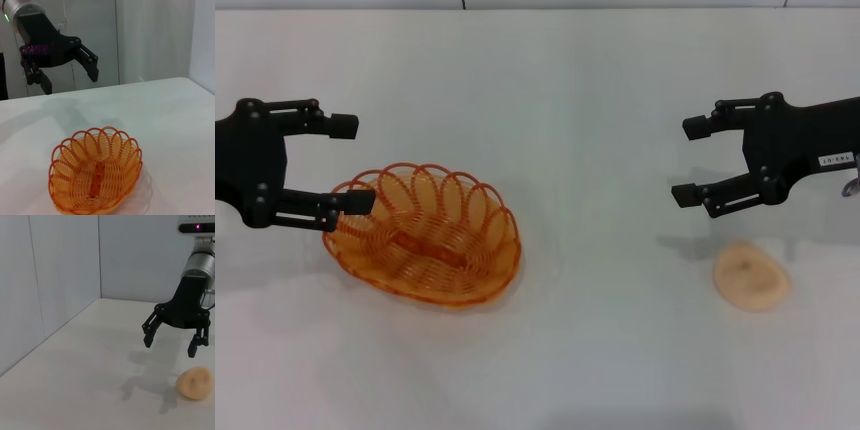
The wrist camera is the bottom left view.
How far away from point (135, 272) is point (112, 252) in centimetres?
10.6

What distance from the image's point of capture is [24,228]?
0.565 metres

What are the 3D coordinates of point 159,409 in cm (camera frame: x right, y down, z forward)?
(8.9, 14.9, 46.4)

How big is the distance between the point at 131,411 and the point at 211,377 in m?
0.154

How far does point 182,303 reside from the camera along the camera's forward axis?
455 mm

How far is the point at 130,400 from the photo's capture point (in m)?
0.488

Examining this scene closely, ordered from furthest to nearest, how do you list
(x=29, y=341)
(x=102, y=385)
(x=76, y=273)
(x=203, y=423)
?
1. (x=76, y=273)
2. (x=29, y=341)
3. (x=102, y=385)
4. (x=203, y=423)

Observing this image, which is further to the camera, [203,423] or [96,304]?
[96,304]

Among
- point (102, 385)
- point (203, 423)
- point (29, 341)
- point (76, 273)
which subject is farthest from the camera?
point (76, 273)

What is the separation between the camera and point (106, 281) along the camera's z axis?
1003 millimetres

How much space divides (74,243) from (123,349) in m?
0.337

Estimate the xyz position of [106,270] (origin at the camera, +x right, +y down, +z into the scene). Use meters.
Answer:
(-0.002, -0.187, 0.987)

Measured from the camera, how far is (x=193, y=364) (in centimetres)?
59.5

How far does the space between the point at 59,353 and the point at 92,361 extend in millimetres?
89

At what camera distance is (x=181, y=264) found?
0.892m

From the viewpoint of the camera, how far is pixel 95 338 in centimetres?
72.1

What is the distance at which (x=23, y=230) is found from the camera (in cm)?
56.1

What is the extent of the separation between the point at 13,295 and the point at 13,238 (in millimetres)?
112

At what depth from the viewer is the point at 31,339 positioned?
25.53 inches

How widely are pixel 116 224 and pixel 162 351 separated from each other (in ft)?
1.605

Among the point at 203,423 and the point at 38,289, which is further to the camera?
the point at 38,289

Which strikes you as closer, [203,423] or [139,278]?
[203,423]

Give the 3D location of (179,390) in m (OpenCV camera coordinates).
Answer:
(0.131, 0.124, 0.493)
